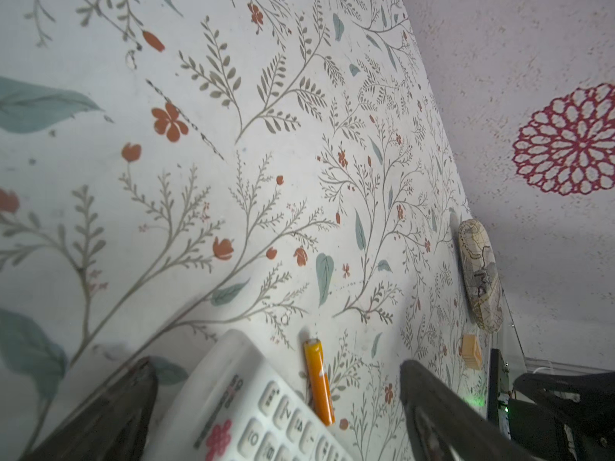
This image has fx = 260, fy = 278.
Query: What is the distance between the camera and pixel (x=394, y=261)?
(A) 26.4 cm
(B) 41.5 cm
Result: A
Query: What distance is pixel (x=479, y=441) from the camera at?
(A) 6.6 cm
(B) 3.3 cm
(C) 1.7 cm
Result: A
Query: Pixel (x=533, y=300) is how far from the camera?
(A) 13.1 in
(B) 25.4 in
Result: B
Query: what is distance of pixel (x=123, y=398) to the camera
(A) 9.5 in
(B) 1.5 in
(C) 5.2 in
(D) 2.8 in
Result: D
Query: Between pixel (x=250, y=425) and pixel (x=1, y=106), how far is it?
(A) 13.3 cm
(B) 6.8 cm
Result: A
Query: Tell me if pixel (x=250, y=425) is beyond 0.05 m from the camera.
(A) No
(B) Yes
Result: B
